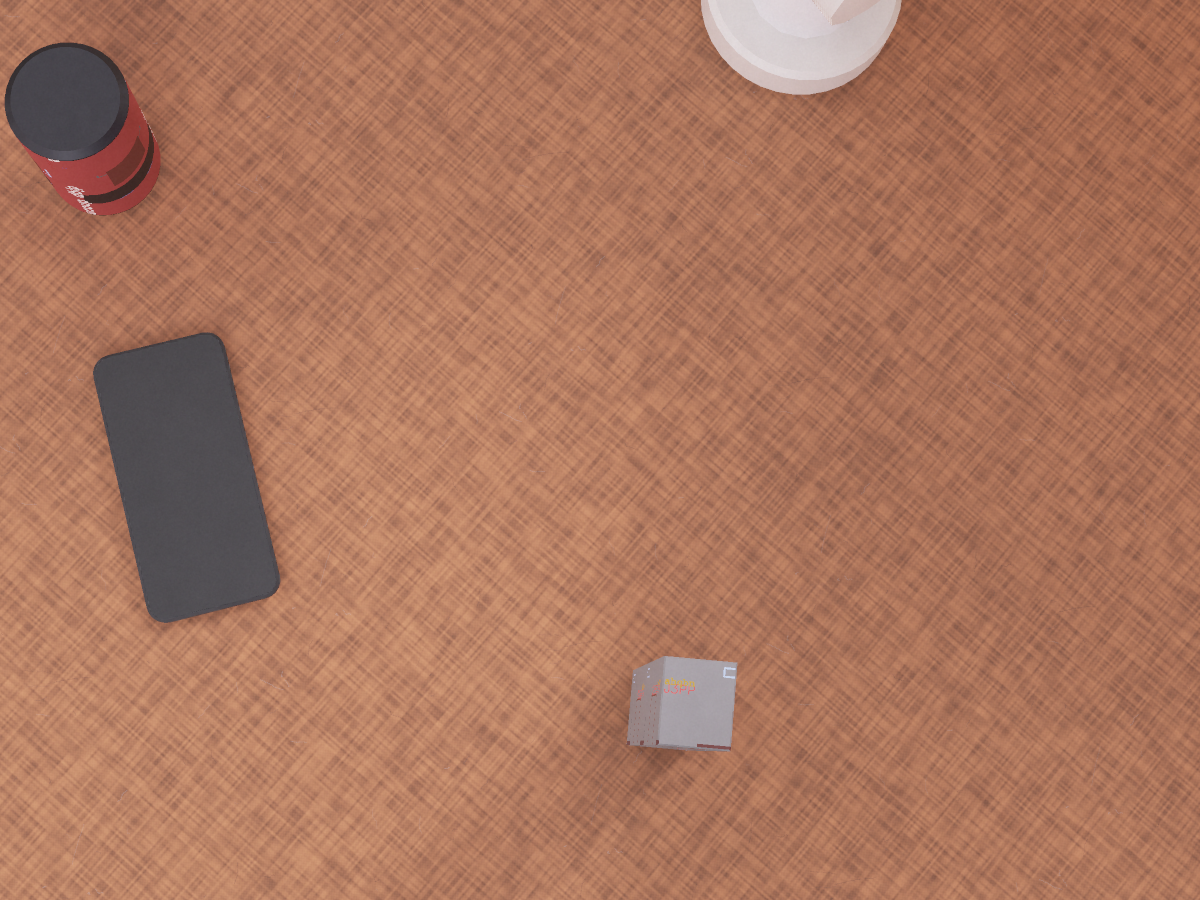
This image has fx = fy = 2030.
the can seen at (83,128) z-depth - 108.6cm.
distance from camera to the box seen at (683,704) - 98.9cm.
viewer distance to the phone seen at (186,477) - 117.6cm.
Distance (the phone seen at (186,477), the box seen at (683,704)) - 35.4cm.
